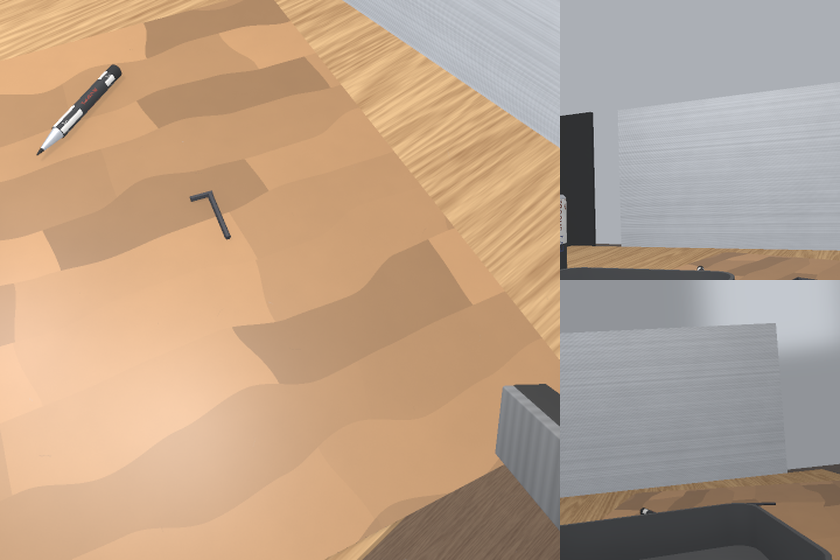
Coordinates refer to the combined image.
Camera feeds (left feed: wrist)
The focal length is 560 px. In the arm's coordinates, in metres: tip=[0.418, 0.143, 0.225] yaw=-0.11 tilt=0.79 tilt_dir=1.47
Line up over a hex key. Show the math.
Hex key: at (215, 210)
Where the gripper would land if lowered vertically: (241, 542)
Offset right in the picture ≈ -0.015 m
Offset up in the picture ≈ 0.212 m
Picture right, in the arm's axes = (cos(yaw), sin(yaw)) = (cos(-0.11), sin(-0.11)) = (0.994, -0.110)
Picture up, in the arm's axes = (-sin(yaw), cos(yaw)) = (0.110, 0.994)
Move = offset right × picture right + offset up × picture up = -0.015 × (0.994, -0.110) + 0.212 × (0.110, 0.994) = (0.008, 0.212) m
New position = tip + move = (0.418, 0.143) + (0.008, 0.212) = (0.426, 0.355) m
Distance to move = √(0.008² + 0.212²) = 0.212 m
Lined up before moving (within 0.02 m)? 0.212 ≥ 0.02, so no
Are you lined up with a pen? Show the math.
Pen: at (82, 106)
Where the gripper would land if lowered vertically: (241, 542)
Offset right in the picture ≈ -0.119 m
Offset up in the picture ≈ 0.310 m
Picture right, in the arm's axes = (cos(yaw), sin(yaw)) = (cos(-0.11), sin(-0.11)) = (0.994, -0.110)
Picture up, in the arm's axes = (-sin(yaw), cos(yaw)) = (0.110, 0.994)
Move = offset right × picture right + offset up × picture up = -0.119 × (0.994, -0.110) + 0.310 × (0.110, 0.994) = (-0.084, 0.321) m
New position = tip + move = (0.418, 0.143) + (-0.084, 0.321) = (0.334, 0.464) m
Distance to move = √((-0.084)² + 0.321²) = 0.332 m
Lined up (within 0.02 m)? 0.332 ≥ 0.02, so no
